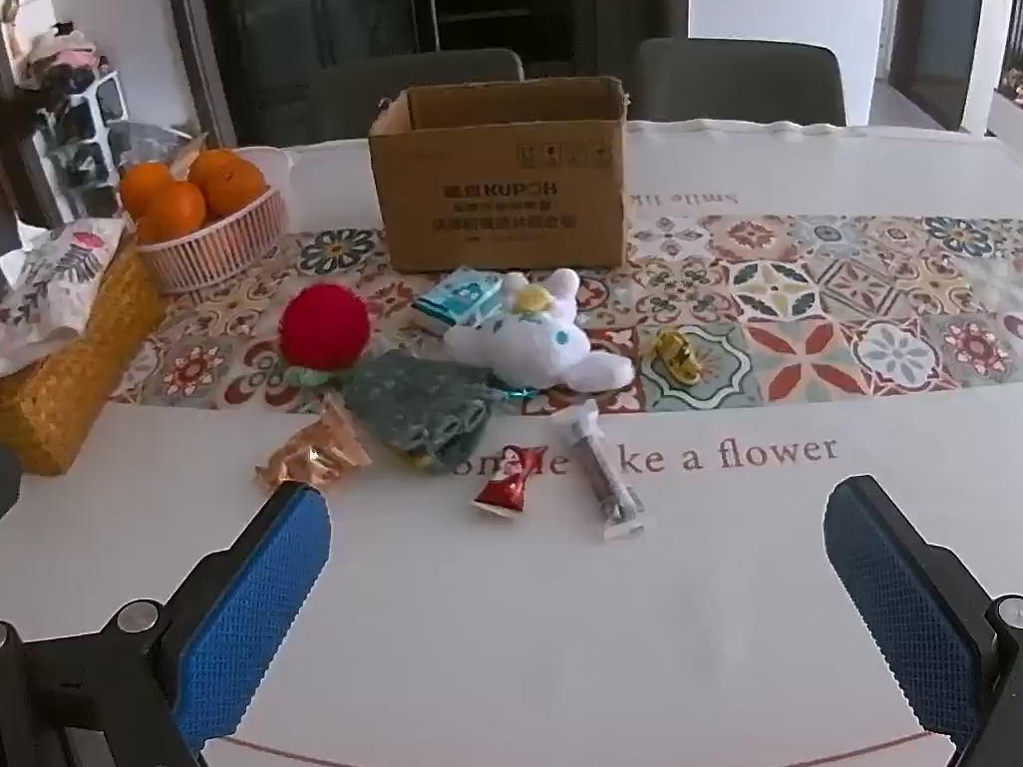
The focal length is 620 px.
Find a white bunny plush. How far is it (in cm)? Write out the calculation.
Pixel: (532, 340)
Opposite edges: (535, 389), (546, 277)
Span in the image = sqrt((546 - 535)**2 + (389 - 277)**2) = 113 px
Physical span ~ 8.8 cm
Depth = focal length * physical span / span in the image = 620 * 8.8 / 113 = 48.3 cm
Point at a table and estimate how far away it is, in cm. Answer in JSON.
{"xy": [750, 602], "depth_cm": 32.3}
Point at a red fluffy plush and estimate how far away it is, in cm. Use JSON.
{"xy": [325, 327], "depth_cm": 45.3}
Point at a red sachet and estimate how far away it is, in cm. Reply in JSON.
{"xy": [508, 482], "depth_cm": 38.4}
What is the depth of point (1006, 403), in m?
0.425
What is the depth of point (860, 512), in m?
0.094
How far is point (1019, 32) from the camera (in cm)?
212.0
